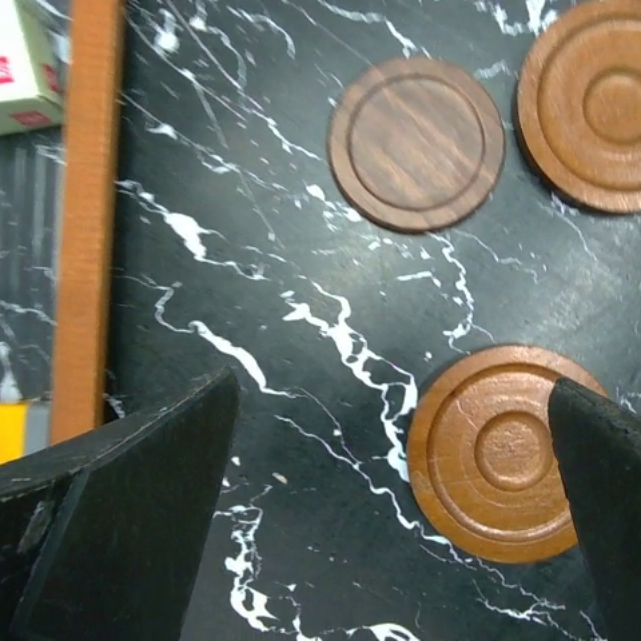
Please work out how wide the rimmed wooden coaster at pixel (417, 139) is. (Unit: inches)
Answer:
3.5 in
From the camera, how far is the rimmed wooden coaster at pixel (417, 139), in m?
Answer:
0.265 m
